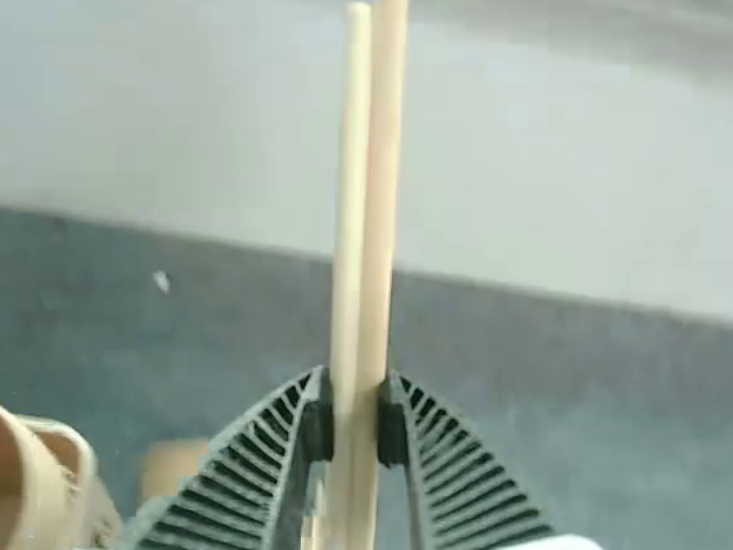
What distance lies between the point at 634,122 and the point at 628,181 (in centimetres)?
5.2

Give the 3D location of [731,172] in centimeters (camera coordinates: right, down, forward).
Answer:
(25.8, -7.2, 39.9)

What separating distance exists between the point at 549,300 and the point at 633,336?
0.073 m

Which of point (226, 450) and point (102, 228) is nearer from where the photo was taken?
point (226, 450)

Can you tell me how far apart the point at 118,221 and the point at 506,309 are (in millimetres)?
325

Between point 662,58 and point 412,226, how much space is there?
0.210 metres

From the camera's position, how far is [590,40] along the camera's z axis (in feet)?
1.103

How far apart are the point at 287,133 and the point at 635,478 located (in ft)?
1.115

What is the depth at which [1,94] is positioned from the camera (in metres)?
0.414

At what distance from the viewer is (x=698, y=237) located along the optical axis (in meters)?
0.447

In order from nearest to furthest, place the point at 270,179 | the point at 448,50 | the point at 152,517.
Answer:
the point at 152,517
the point at 448,50
the point at 270,179

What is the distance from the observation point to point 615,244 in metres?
0.461

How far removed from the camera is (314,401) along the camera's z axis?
0.378 ft

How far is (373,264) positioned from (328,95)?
29.1 cm

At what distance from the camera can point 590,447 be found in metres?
0.401

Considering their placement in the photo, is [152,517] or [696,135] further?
[696,135]

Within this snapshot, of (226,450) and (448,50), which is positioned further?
(448,50)

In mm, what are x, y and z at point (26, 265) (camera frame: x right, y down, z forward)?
(-252, -7, 445)

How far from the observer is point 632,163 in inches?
15.80

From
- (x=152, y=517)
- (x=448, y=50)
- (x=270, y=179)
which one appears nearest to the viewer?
(x=152, y=517)

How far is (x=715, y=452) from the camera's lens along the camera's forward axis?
41.0cm

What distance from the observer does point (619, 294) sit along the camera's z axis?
501 mm

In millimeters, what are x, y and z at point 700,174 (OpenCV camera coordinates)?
(238, -72, 403)
